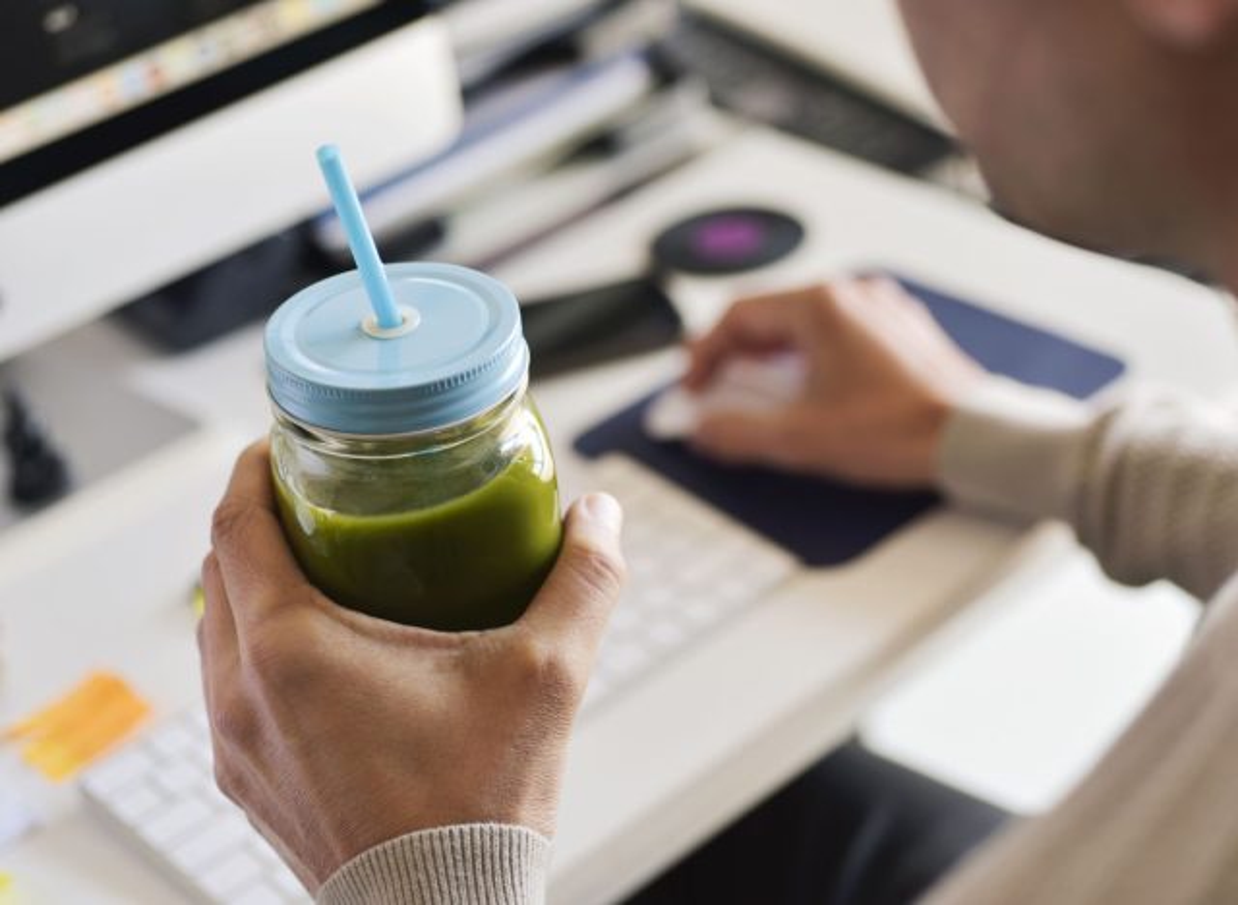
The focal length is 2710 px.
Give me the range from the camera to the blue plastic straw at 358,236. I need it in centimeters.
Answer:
79.3cm
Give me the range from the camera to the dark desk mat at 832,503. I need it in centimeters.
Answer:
108.3cm
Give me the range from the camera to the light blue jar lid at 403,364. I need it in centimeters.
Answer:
78.1cm
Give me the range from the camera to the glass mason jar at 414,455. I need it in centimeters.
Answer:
79.1cm
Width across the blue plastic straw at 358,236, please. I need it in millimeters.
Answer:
7mm
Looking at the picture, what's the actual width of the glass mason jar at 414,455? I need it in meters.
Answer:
0.080m
